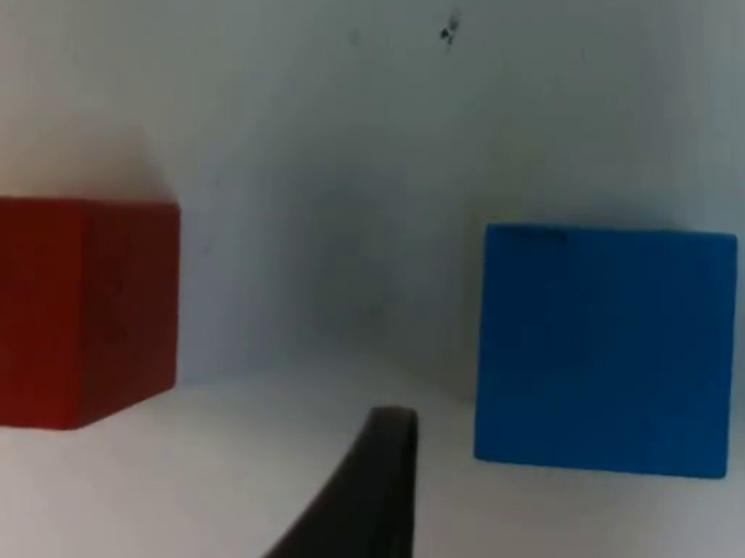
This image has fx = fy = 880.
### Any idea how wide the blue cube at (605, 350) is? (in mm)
roughly 49 mm

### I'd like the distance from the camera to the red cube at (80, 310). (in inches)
roughly 7.4 in

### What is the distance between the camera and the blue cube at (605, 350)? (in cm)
roughly 17.6 cm

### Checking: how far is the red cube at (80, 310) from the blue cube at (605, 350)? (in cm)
roughly 11.0 cm

